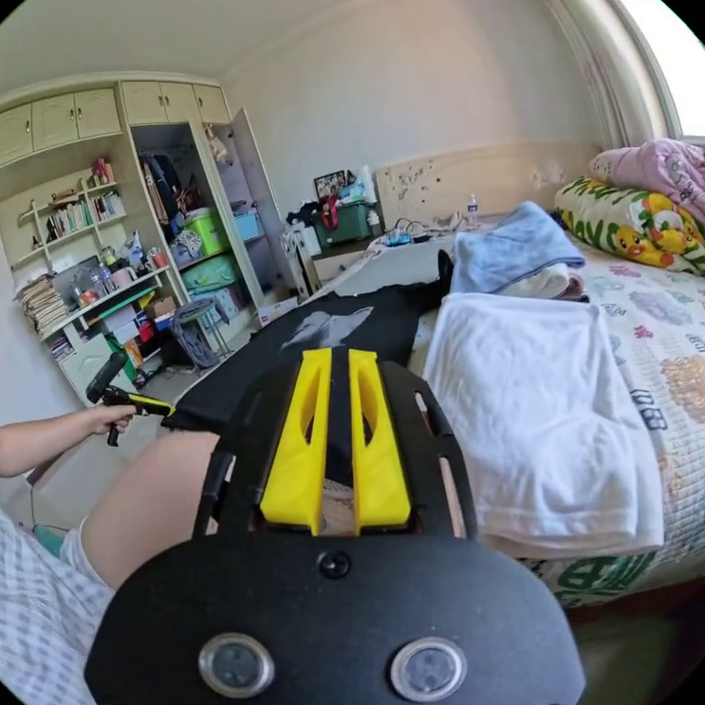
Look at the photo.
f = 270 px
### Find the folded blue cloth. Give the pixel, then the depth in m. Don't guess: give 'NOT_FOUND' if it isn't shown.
(x=514, y=252), 0.76 meters

